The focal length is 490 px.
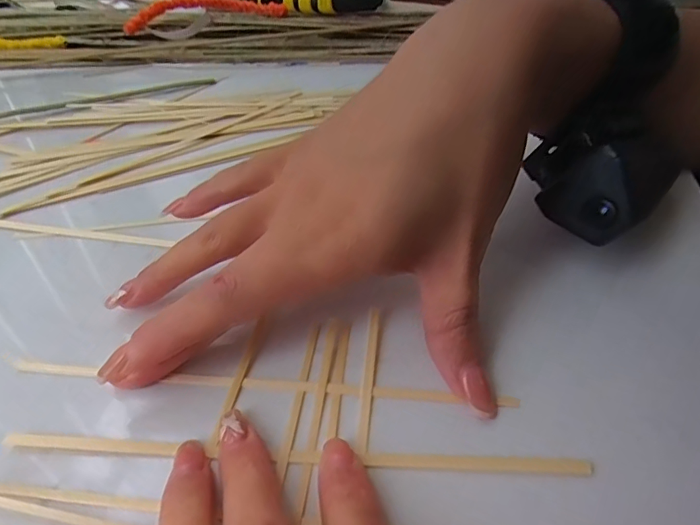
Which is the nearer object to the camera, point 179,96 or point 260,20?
point 179,96

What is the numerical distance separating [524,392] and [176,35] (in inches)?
13.77

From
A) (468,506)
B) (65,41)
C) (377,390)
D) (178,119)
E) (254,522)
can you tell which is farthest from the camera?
(65,41)

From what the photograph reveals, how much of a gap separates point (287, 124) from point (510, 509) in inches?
8.93

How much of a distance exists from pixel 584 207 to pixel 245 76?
0.245 m

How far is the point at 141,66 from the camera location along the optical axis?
348 mm

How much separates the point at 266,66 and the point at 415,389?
0.268 meters

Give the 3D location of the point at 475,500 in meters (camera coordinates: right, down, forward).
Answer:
(0.035, 0.067, 0.140)

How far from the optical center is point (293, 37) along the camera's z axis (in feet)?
1.201

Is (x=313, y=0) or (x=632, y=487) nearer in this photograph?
(x=632, y=487)

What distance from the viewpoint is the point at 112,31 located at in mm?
369

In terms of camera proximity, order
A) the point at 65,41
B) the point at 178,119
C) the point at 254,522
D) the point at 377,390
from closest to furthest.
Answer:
the point at 254,522, the point at 377,390, the point at 178,119, the point at 65,41

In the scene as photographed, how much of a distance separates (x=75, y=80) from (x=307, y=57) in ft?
0.532

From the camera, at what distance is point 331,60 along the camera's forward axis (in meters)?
0.352

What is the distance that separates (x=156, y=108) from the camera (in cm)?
29.7

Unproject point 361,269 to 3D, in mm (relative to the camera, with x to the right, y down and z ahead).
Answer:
(3, 2, 150)

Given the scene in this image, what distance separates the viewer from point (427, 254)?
0.159 meters

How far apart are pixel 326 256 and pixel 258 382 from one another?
52 millimetres

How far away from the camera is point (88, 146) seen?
271 mm

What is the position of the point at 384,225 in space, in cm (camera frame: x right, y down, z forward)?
(1.0, -1.1, 14.7)

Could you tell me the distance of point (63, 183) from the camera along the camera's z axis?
0.248 meters

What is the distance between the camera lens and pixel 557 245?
0.697 ft

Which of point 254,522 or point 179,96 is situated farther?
point 179,96
